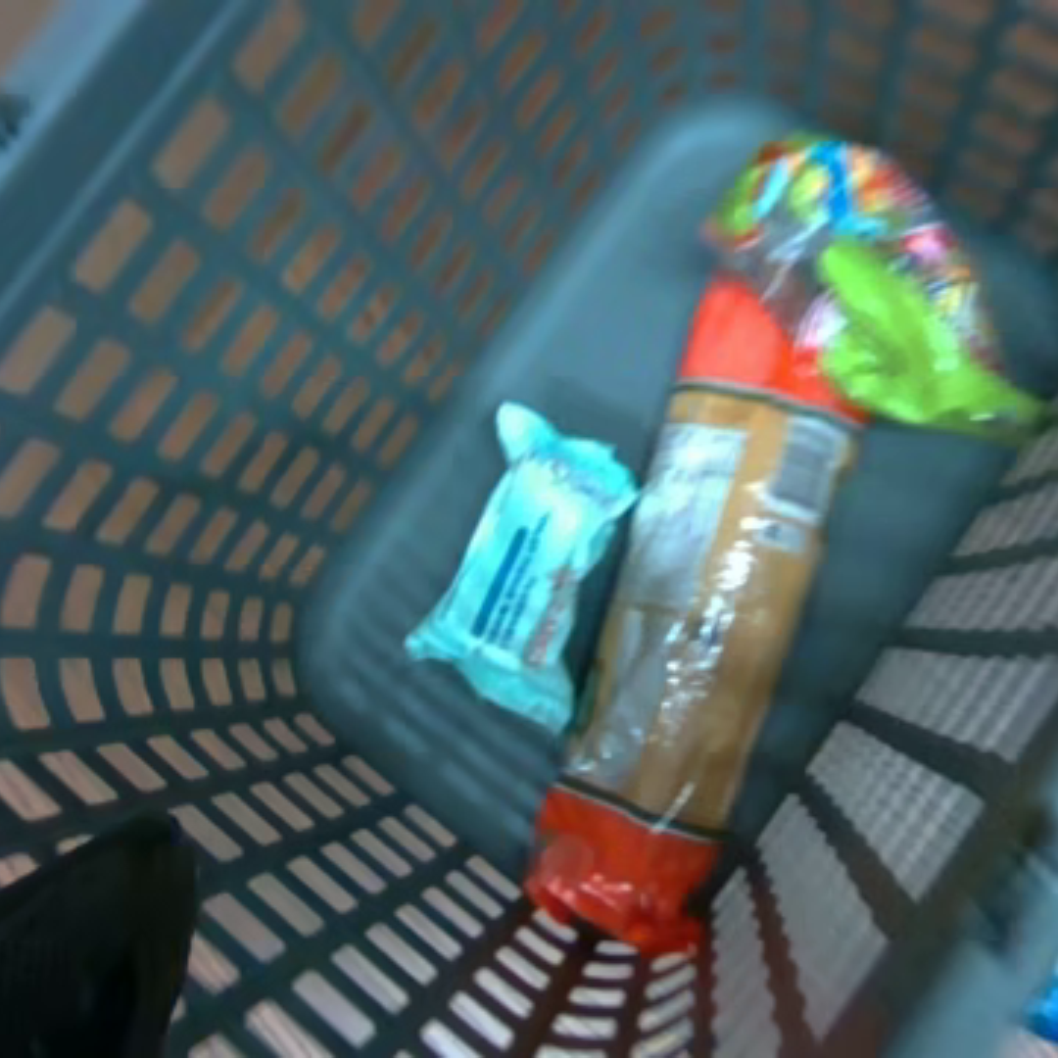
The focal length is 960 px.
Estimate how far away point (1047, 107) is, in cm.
34.9
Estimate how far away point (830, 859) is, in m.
0.278
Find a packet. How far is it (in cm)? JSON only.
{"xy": [495, 630], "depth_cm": 39.8}
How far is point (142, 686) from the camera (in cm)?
34.2
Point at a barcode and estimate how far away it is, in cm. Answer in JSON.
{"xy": [812, 439], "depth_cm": 40.5}
